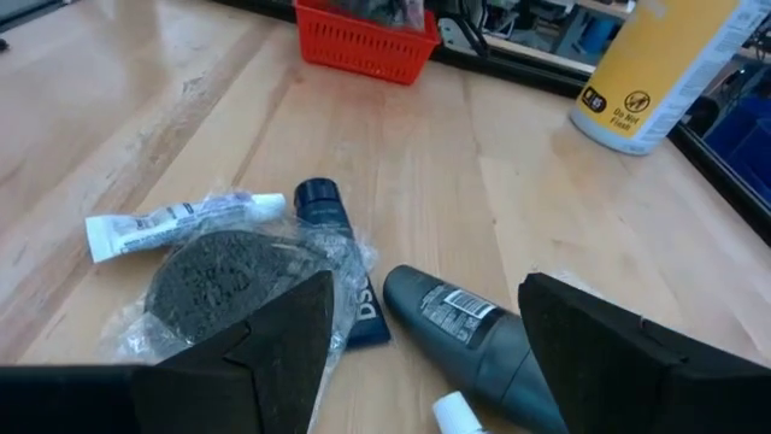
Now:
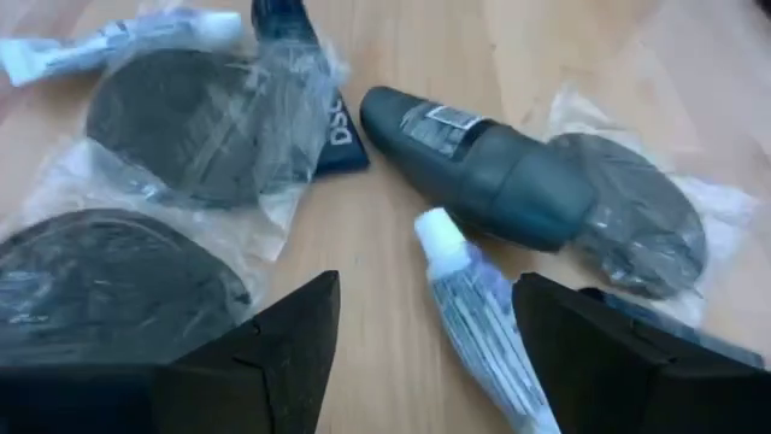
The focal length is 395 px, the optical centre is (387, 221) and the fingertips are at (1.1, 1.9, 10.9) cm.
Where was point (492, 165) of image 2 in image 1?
[504, 357]
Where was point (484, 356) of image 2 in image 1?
out of view
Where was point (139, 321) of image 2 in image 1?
out of view
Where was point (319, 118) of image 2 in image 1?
[351, 299]
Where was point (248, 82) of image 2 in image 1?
[292, 265]
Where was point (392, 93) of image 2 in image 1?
[412, 273]
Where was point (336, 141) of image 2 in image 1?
[362, 316]
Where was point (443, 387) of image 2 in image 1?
out of view
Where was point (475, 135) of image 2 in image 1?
[488, 325]
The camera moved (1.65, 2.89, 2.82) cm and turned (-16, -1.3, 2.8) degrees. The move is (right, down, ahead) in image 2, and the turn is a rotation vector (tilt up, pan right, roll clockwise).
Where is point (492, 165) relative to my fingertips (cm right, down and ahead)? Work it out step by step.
Same point in image 1: (504, 357)
Lens distortion: small
Without the rotation = (504, 357) rotated by (16, 1.3, -2.8) degrees = (511, 237)
Disparity in y = 237 - 165 = 72 px
Pixels from centre = 237 - 221 = 16 px
Depth = (focal length * move down - pixels from centre * move ahead) / disparity = (395 * 2.89 - 16 * 2.82) / 72 = (1141.55 - 45.12) / 72 = 1096.43 / 72 = 15.2 cm
Right of the camera = (x - centre x) * depth / focal length = (492 - 387) * 15.2 / 395 = 4.0 cm
Down from the camera = (y - centre y) * depth / focal length = (165 - 221) * 15.2 / 395 = -2.2 cm
Offset = (right, down, depth) - fingertips = (4.0, -2.2, 15.2) - (1.1, 1.9, 10.9) = (2.9, -4.1, 4.3) cm
Between the fingers? no
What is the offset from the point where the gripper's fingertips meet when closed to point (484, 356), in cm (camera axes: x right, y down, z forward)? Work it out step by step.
Same point in image 1: out of view, so can't triangulate
Depth ≈ 13.3 cm
Right of the camera = (x - centre x) * depth / focal length = (484 - 387) * 13.3 / 395 = 3.3 cm
Down from the camera = (y - centre y) * depth / focal length = (356 - 221) * 13.3 / 395 = 4.5 cm
Offset = (right, down, depth) - fingertips = (3.3, 4.5, 13.3) - (1.1, 1.9, 10.9) = (2.2, 2.6, 2.4) cm
Between the fingers? no
